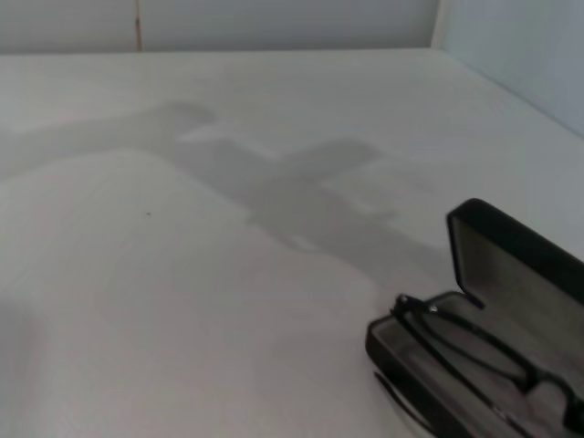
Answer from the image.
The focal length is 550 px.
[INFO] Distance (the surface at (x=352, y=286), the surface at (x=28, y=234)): 20 cm
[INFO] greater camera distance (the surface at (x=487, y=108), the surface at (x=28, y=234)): The surface at (x=487, y=108)
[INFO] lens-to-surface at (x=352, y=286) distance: 32 cm
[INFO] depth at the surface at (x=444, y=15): 69 cm
